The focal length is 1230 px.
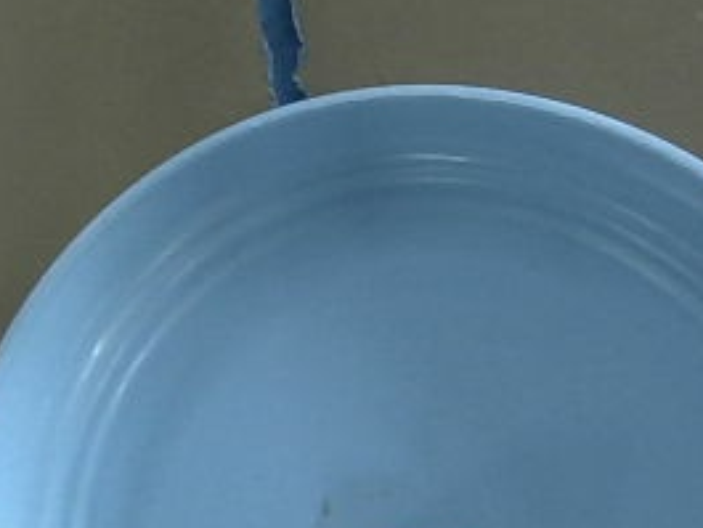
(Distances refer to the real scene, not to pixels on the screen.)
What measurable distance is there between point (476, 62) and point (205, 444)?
10.4cm

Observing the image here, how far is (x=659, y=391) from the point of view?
0.25m

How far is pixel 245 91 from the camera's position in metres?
0.29

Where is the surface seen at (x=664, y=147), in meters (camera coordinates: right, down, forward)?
(0.058, -0.022, 0.232)

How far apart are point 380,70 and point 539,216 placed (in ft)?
0.17

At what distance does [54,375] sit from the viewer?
0.893 ft

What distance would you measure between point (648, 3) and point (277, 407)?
0.12 meters

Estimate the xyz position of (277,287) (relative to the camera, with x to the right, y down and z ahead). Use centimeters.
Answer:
(-1.7, 0.5, 27.2)

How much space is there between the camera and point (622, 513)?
25.0 centimetres

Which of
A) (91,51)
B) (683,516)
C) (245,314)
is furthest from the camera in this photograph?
(91,51)

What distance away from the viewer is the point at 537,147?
24.5cm

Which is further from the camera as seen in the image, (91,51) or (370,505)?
(91,51)

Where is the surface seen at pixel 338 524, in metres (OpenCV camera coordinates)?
(-0.003, 0.055, 0.266)

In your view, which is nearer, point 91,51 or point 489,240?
point 489,240

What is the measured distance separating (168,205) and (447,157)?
0.06 meters

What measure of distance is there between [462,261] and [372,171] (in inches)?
1.06

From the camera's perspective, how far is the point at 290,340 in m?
0.27

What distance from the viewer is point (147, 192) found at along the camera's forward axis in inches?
10.29

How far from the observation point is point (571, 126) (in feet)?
0.78

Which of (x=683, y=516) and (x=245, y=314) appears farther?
(x=245, y=314)

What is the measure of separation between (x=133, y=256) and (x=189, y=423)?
4.0cm

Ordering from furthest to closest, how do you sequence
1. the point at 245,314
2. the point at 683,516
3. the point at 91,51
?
the point at 91,51
the point at 245,314
the point at 683,516

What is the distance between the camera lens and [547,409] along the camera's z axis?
25.6cm
